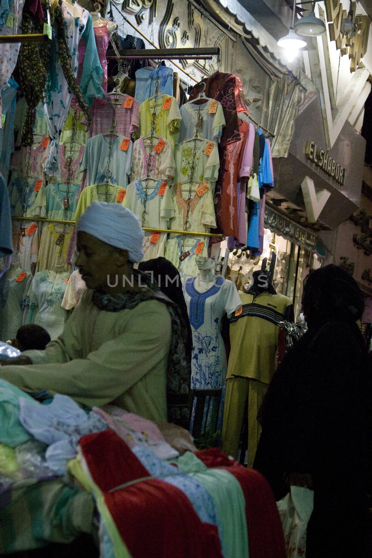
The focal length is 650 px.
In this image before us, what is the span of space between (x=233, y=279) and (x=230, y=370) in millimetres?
1857

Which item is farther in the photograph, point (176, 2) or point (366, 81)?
point (366, 81)

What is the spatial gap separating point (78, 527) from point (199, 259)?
151 inches

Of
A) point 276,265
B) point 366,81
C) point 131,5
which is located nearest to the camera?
point 131,5

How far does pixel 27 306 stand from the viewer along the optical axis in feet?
18.5

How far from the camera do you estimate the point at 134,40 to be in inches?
238

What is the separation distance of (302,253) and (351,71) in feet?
12.5

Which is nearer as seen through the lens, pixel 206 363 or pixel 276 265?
pixel 206 363

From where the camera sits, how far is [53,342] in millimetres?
2561

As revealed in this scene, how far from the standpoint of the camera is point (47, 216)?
18.9 ft

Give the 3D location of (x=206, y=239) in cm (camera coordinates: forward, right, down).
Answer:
(572, 18, -35)

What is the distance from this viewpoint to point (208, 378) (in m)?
5.64

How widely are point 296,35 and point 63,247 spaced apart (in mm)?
4867

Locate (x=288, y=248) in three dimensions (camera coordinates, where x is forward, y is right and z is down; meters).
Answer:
(11.01, 1.74, -0.52)

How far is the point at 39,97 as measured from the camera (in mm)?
4461

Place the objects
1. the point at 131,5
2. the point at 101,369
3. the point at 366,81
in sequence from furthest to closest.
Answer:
the point at 366,81 → the point at 131,5 → the point at 101,369

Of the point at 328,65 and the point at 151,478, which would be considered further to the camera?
the point at 328,65

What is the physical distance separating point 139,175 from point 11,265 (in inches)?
54.5

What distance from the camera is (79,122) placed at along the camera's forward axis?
6.02m

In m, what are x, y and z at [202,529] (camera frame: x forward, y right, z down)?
(2.06, 0.05, 0.80)

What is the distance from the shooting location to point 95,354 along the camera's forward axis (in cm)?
228

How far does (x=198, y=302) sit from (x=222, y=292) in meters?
0.23

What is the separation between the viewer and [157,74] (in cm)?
593
